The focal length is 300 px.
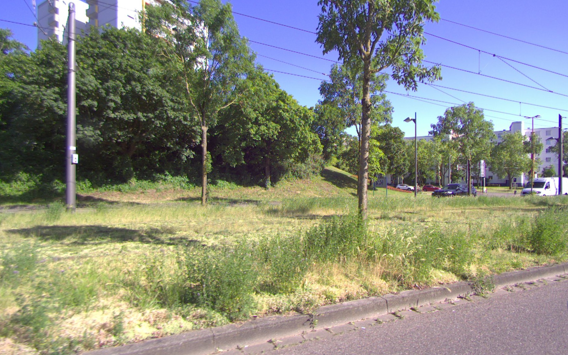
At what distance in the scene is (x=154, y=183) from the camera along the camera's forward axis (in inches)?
1025

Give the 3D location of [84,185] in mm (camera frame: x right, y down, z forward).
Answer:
(-14950, 584, 22967)

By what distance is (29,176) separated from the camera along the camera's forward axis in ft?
73.1

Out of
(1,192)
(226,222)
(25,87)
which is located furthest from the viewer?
(1,192)

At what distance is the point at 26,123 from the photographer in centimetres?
2102

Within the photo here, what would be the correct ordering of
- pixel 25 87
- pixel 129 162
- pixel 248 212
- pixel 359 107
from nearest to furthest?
pixel 359 107
pixel 248 212
pixel 25 87
pixel 129 162

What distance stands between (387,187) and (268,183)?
1955 centimetres

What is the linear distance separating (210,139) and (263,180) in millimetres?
8127

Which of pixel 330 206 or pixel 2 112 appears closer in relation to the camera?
pixel 330 206

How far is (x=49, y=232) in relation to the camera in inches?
283

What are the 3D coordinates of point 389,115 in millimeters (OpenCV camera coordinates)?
(6899, -3886, 19825)

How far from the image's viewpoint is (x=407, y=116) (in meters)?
22.4

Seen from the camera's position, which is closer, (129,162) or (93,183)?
(93,183)

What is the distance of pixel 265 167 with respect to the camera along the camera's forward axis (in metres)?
30.5

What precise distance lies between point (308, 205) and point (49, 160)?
23.0 m

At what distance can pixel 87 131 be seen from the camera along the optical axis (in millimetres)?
19632

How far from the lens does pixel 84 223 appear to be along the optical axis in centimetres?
929

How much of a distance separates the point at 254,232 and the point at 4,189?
71.1 feet

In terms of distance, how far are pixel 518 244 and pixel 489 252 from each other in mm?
676

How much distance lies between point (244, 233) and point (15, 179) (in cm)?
2233

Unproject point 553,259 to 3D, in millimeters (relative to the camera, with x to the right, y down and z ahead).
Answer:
(4785, 1394, 5357)

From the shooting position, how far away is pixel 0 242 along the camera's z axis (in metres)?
6.21

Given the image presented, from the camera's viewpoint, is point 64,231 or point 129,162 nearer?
point 64,231
